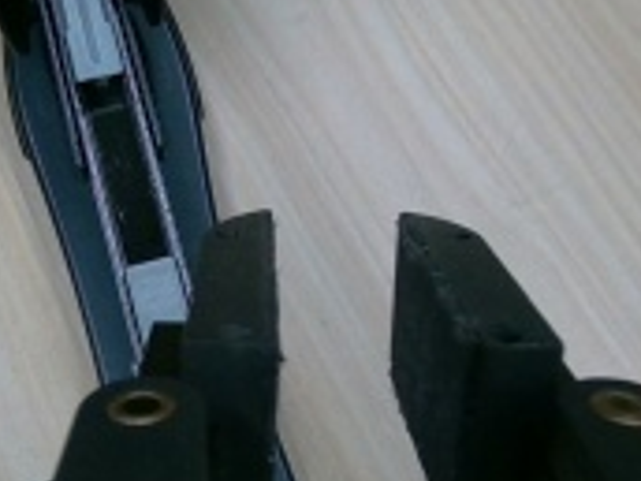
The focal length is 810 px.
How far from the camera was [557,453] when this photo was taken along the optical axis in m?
0.074

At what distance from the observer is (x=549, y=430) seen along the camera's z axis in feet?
0.248

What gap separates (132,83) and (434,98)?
0.328 ft

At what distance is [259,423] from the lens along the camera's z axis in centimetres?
7.7

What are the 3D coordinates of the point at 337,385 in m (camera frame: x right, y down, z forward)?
(0.004, 0.040, 0.225)

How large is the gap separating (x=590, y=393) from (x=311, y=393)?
15.3 cm

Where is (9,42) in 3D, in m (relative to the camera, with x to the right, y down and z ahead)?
(-0.081, -0.052, 0.205)

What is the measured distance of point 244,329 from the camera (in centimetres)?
7.7

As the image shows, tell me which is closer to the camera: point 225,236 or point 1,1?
point 225,236

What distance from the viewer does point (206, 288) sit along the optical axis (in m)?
0.085

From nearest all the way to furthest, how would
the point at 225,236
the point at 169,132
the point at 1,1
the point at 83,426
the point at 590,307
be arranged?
the point at 83,426 → the point at 225,236 → the point at 1,1 → the point at 169,132 → the point at 590,307

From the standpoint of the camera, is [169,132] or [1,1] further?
[169,132]

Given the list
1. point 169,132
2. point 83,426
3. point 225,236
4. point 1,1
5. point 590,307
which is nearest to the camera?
point 83,426

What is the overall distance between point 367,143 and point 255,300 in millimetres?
170

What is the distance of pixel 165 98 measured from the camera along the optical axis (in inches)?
8.83

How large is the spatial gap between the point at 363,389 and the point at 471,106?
0.096 m

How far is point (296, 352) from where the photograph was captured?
0.226m

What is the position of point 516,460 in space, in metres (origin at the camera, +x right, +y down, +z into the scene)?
(0.018, 0.021, 0.078)

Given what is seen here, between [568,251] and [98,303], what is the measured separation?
0.450ft

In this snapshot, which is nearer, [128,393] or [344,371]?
[128,393]

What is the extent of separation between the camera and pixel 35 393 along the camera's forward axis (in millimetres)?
213

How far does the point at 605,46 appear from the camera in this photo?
270mm
